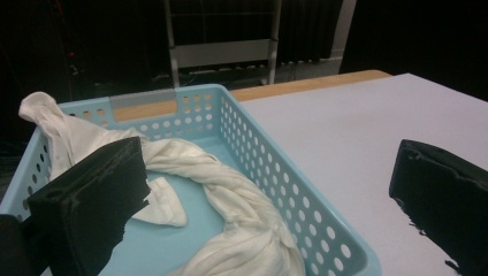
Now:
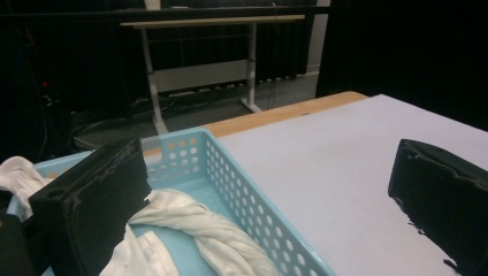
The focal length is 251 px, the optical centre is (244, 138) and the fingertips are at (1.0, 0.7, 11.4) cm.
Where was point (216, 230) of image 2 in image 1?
[224, 178]
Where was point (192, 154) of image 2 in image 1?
[207, 110]
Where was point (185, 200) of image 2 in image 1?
[196, 152]
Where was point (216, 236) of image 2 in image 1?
[224, 183]
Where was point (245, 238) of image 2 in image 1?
[252, 186]
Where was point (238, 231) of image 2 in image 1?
[246, 180]
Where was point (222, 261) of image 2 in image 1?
[228, 207]
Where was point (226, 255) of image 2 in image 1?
[232, 201]
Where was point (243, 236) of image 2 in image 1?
[250, 184]
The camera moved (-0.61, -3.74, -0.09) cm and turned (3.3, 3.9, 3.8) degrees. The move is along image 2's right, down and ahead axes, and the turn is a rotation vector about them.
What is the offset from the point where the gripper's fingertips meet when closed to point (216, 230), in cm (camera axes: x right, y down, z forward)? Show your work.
Same point in image 1: (224, 178)
Lens distortion: small
Corrected for the turn = (224, 178) rotated by (-3.3, -3.9, -3.8) degrees = (210, 195)
Parallax in y = 195 − 230 = -35 px
Pixels from centre = 195 − 138 = 57 px
Depth = (focal length × move down − pixels from centre × move ahead) / parallax = (251 × (-3.74) − 57 × (-0.09)) / (-35) = (-938.74 − (-5.13)) / (-35) = -933.61 / (-35) = 26.7 cm
Right of the camera = (x − centre x) × depth / focal length = (216 − 244) × 26.7 / 251 = -3.0 cm
Down from the camera = (y − centre y) × depth / focal length = (230 − 138) × 26.7 / 251 = 9.8 cm
From the fingertips = (right, down, depth) − fingertips = (-3.0, 9.8, 26.7) − (1.0, 0.7, 11.4) = (-4.0, 9.1, 15.3) cm
Is that point where the fingertips would close? no
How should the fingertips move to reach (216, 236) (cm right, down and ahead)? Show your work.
Same point in image 1: (224, 183)
Lens distortion: small
Corrected for the turn = (224, 183) rotated by (-3.3, -3.9, -3.8) degrees = (210, 200)
Parallax in y = 200 − 236 = -36 px
Pixels from centre = 200 − 138 = 62 px
Depth = (focal length × move down − pixels from centre × move ahead) / parallax = (251 × (-3.74) − 62 × (-0.09)) / (-36) = (-938.74 − (-5.58)) / (-36) = -933.16 / (-36) = 25.9 cm
Right of the camera = (x − centre x) × depth / focal length = (216 − 244) × 25.9 / 251 = -2.9 cm
Down from the camera = (y − centre y) × depth / focal length = (236 − 138) × 25.9 / 251 = 10.1 cm
From the fingertips = (right, down, depth) − fingertips = (-2.9, 10.1, 25.9) − (1.0, 0.7, 11.4) = (-3.9, 9.4, 14.5) cm
Is that point where the fingertips would close? no
